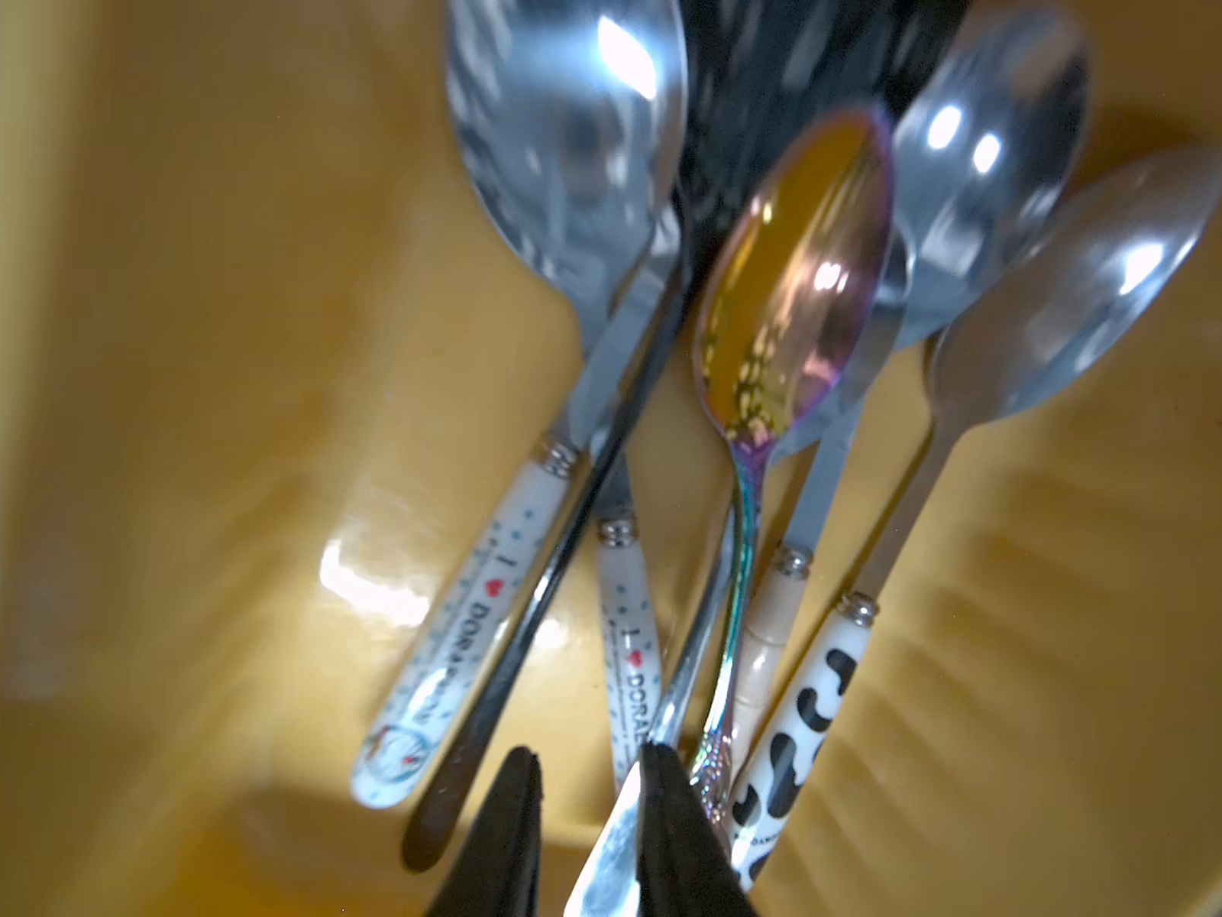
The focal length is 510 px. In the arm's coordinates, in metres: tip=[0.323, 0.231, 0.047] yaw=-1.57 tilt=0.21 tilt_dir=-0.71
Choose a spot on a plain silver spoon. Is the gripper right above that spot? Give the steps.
Plain silver spoon: at (616, 834)
Going straight down, the gripper lands at: (568, 651)
Gap right in the image: about 0.010 m
Gap up in the image: about -0.039 m
Image right, in the arm's axes = (cos(yaw), sin(yaw)) = (cos(-1.57), sin(-1.57)) = (0.001, -1.000)
Image up, in the arm's axes = (-sin(yaw), cos(yaw)) = (1.000, 0.001)
Move = gap right * image right + gap up * image up = 0.010 * (0.001, -1.000) + (-0.039) * (1.000, 0.001) = (-0.039, -0.010) m
Target = tip + move = (0.323, 0.231) + (-0.039, -0.010) = (0.284, 0.221) m
Length of the move = sqrt((-0.039)^2 + (-0.010)^2) = 0.040 m
Lined up (within 0.02 m)? 0.040 >= 0.02, so no
